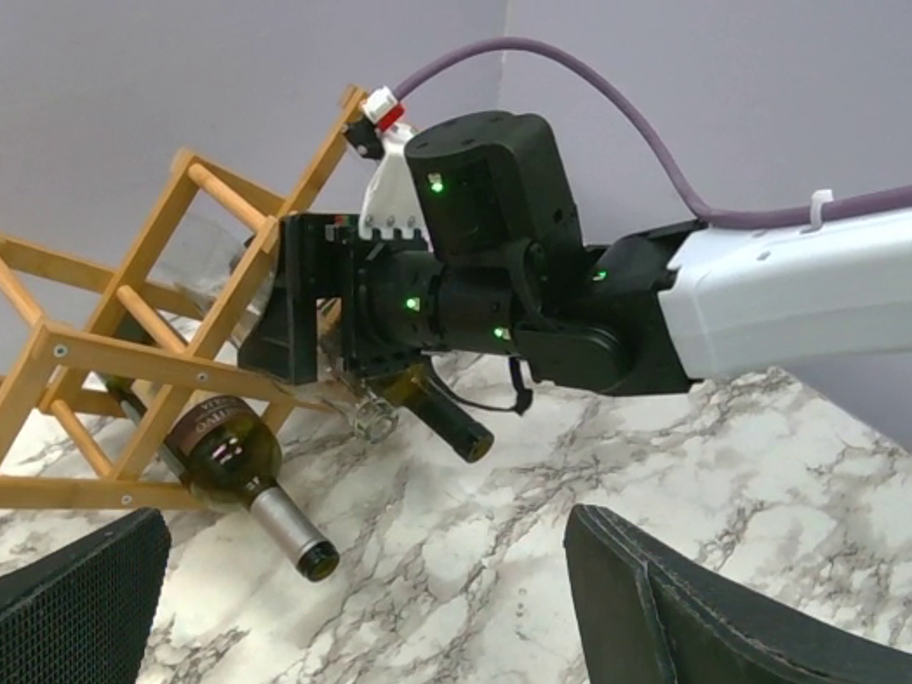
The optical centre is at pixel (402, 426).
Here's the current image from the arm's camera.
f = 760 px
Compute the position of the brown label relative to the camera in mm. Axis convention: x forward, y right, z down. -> (538, -131, -13)
